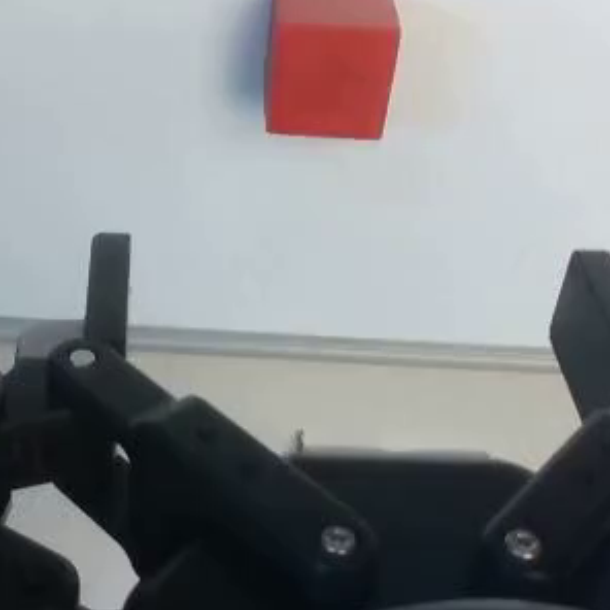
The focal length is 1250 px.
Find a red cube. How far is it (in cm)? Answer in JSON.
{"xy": [334, 46], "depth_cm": 50.2}
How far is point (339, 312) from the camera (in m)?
0.653
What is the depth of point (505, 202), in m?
0.608
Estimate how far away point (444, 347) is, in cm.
66.8
